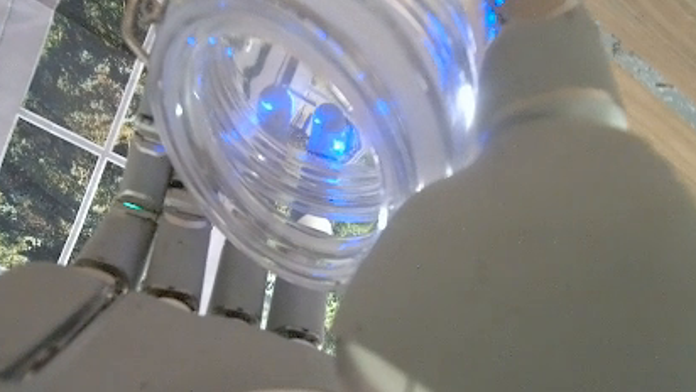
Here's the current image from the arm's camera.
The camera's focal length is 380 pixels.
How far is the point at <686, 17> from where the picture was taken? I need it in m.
0.32 metres
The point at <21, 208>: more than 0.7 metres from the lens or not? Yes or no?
no
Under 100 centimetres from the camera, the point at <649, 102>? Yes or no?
yes
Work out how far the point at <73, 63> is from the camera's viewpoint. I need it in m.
0.45 metres
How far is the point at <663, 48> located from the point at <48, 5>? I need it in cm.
63 centimetres
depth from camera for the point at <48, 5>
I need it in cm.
44 centimetres
